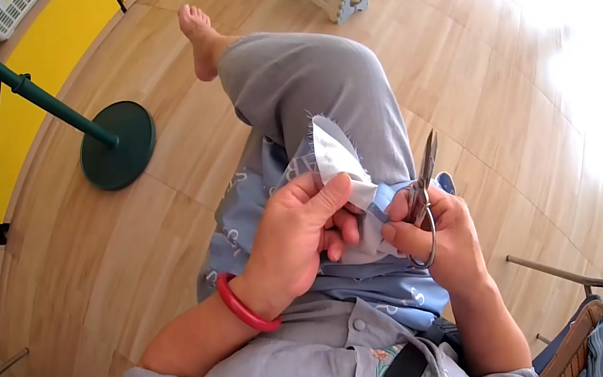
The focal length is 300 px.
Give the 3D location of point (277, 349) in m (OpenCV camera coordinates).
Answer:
(-0.022, 0.140, 0.231)

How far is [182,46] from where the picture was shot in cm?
88.2

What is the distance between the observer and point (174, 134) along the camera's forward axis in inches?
34.57

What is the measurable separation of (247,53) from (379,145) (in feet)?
0.686

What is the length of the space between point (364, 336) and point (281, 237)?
136 mm

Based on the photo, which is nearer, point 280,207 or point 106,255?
point 280,207

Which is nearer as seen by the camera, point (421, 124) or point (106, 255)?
point (106, 255)

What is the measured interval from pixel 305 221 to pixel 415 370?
6.45 inches

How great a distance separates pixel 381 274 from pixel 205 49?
0.515 metres

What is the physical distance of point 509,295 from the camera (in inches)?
34.82

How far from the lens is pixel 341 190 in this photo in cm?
23.4

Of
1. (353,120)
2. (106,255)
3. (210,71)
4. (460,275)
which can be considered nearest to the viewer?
(460,275)

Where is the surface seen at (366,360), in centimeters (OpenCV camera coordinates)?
(5.5, 14.6, 21.7)

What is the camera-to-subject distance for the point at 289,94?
0.304 meters

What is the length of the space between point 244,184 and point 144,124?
0.681 meters

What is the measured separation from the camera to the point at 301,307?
11.45 inches

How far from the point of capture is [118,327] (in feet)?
2.541

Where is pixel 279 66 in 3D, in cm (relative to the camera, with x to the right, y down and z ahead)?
(-2.5, -13.6, 30.8)

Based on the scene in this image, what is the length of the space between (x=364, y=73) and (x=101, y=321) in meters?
1.048

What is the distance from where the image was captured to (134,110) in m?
0.868

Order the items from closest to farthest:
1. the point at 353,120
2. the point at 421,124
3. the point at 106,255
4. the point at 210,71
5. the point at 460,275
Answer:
1. the point at 460,275
2. the point at 353,120
3. the point at 210,71
4. the point at 106,255
5. the point at 421,124

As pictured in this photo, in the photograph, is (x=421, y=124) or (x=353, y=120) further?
(x=421, y=124)

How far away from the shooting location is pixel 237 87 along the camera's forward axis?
35.4cm
